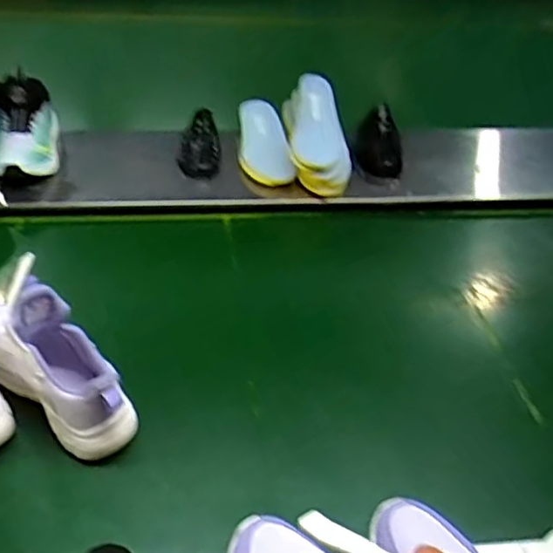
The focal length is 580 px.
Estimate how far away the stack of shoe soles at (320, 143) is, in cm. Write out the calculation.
Edges: (301, 75), (334, 197)
Actual size ≈ 23.1 cm
Size in pixels = sqrt((334 - 301)^2 + (197 - 75)^2) = 126 px
Depth = focal length * actual size / size in pixels = 580 * 23.1 / 126 = 106.3 cm
